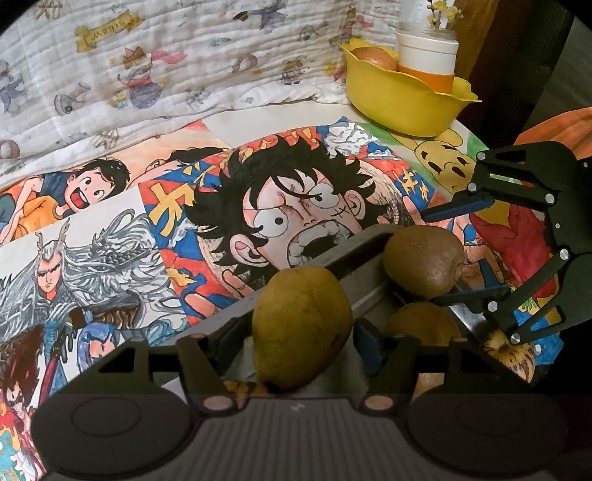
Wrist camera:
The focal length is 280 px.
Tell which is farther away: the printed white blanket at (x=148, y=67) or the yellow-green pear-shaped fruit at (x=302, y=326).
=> The printed white blanket is farther.
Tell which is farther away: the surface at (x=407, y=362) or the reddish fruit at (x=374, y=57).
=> The reddish fruit at (x=374, y=57) is farther.
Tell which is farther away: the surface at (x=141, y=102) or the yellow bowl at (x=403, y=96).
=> The yellow bowl at (x=403, y=96) is farther.
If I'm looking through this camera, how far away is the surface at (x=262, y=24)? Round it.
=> Roughly 24 cm.
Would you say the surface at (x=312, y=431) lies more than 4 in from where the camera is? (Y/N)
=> N
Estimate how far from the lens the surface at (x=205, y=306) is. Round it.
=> 18 cm or so.
